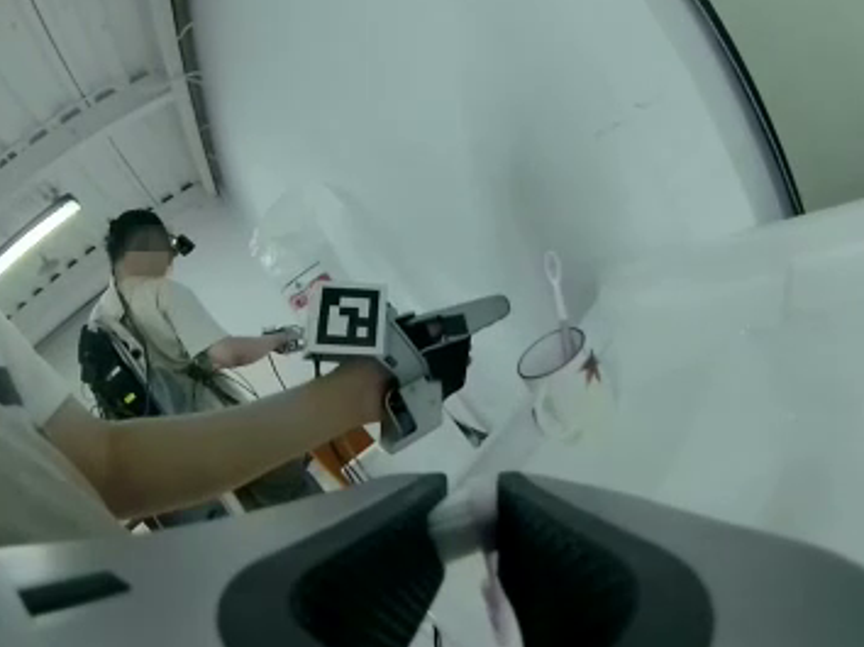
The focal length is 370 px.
real length of the white cup seen at (562, 372): 108 millimeters
the white cup seen at (562, 372) depth: 326 millimeters
